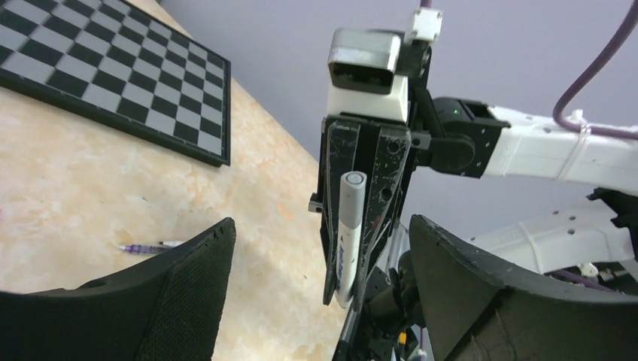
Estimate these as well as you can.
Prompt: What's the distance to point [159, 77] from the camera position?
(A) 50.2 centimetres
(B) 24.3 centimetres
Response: A

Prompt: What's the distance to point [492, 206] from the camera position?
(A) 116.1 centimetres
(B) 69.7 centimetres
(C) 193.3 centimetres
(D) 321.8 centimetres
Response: B

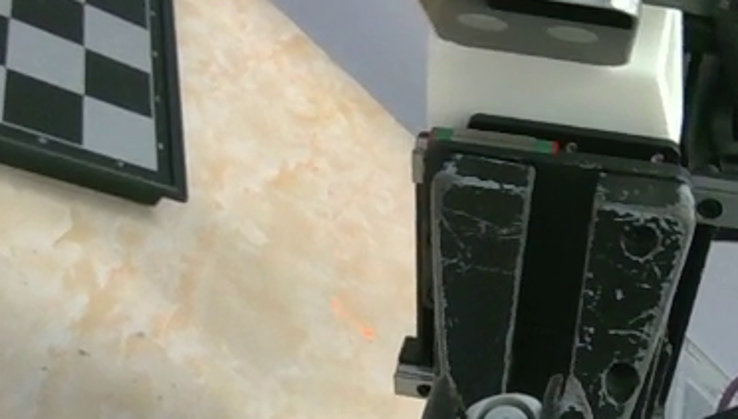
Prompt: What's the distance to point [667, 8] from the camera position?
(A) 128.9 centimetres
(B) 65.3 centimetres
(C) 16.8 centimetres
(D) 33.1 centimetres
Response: C

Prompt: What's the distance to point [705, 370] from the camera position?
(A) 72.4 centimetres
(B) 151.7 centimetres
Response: A

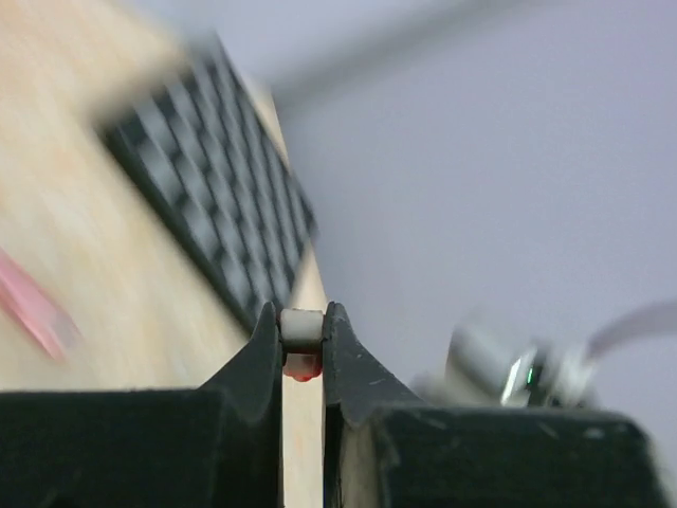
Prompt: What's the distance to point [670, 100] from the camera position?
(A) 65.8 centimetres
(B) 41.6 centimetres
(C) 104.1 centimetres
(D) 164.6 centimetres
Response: A

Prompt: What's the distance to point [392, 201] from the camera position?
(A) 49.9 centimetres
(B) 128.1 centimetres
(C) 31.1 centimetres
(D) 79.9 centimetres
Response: D

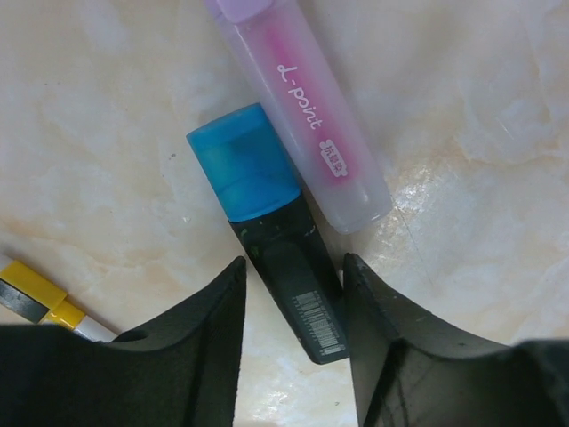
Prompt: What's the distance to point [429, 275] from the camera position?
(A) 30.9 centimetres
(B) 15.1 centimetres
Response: B

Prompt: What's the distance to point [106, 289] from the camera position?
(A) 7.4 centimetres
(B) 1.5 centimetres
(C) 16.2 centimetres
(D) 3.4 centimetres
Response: C

